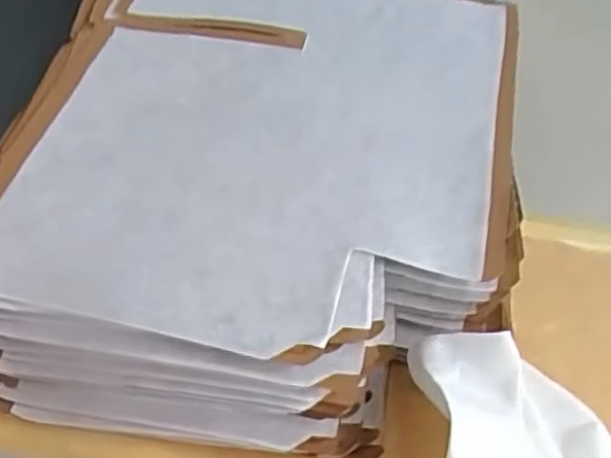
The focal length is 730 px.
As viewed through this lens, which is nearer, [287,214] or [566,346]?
[287,214]

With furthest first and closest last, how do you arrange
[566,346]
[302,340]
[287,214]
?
1. [566,346]
2. [287,214]
3. [302,340]

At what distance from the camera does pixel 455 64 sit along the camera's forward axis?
353mm

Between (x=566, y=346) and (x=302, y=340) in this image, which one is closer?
(x=302, y=340)

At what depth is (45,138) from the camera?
297 millimetres

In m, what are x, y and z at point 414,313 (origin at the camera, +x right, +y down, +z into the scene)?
(0.042, 0.035, 0.301)

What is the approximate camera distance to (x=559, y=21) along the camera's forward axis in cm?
69.1

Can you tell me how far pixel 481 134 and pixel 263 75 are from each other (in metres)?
0.098

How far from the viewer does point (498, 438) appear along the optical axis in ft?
0.837

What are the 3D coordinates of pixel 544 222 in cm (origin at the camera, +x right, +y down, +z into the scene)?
(12.0, -0.2, 39.7)

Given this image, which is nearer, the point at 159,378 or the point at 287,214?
the point at 159,378

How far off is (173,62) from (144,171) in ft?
0.220

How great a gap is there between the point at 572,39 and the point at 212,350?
0.568 meters

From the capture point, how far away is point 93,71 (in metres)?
0.329

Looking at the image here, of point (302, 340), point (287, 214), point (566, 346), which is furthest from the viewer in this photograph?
point (566, 346)

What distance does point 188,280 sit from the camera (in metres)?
0.255

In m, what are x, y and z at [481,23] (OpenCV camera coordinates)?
(0.082, -0.098, 0.377)

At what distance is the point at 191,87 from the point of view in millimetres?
325

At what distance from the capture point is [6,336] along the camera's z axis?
0.243 m

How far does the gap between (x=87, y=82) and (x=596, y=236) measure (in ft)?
0.858

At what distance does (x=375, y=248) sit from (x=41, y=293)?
11.9cm

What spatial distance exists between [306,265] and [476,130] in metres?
0.110

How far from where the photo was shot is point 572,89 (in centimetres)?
72.0
